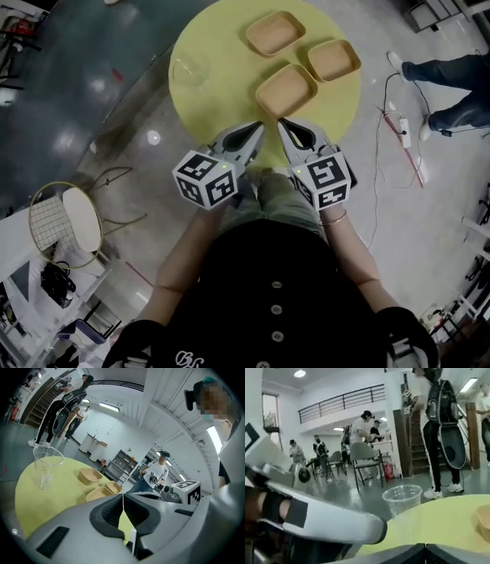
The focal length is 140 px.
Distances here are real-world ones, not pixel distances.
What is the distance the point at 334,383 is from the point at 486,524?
8074 millimetres

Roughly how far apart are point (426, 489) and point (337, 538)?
186.2 centimetres

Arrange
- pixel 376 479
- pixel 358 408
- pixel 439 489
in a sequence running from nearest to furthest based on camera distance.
pixel 439 489 < pixel 376 479 < pixel 358 408

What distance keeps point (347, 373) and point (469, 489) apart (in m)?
7.385

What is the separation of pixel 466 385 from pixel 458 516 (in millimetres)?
4493

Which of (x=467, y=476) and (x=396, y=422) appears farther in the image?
(x=396, y=422)

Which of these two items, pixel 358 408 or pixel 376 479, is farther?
pixel 358 408

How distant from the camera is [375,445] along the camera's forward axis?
9.236 ft

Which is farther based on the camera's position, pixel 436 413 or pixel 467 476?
pixel 467 476

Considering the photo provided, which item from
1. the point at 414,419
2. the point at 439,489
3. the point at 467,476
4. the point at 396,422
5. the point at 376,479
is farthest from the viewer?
the point at 414,419

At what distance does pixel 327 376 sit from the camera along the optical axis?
682.5 centimetres

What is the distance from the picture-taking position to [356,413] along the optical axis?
22.014ft

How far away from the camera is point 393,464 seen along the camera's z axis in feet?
8.985

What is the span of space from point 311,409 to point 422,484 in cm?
737.8

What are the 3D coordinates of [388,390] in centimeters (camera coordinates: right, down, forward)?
(31.4, -141.4, 250.4)

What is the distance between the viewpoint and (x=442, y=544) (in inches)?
10.32

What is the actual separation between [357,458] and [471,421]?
6.747 feet

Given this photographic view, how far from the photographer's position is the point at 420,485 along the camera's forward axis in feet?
6.607

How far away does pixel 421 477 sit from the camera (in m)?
2.370

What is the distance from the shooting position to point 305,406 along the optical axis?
7.517 metres

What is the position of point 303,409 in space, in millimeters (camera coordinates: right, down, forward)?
(-3513, -2886, 7615)

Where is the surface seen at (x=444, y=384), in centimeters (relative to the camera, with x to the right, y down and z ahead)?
(70.5, -86.9, 117.3)

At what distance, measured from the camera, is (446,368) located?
9.529ft
